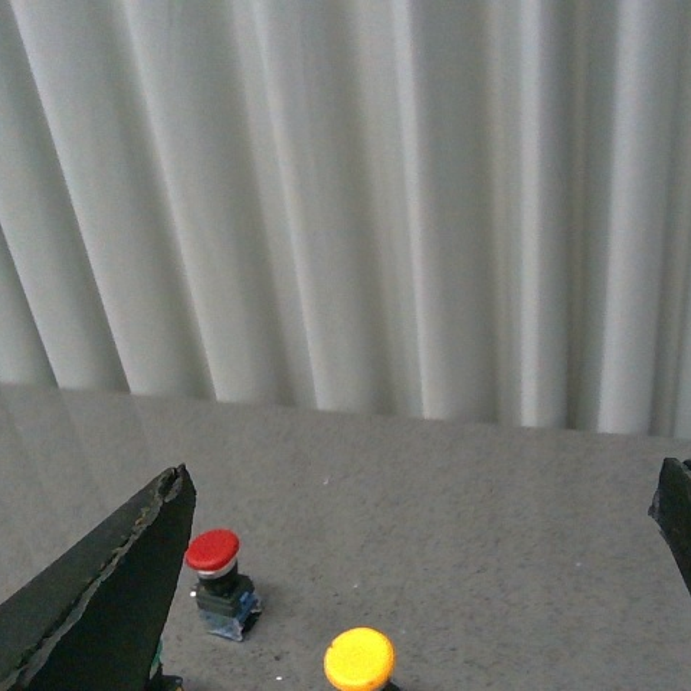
* **in-plane offset from the tool axis to the yellow cap (cm; use signs: + is right and up):** [-0.7, -23.2]
* **axial distance tip to the yellow cap (cm):** 11.3
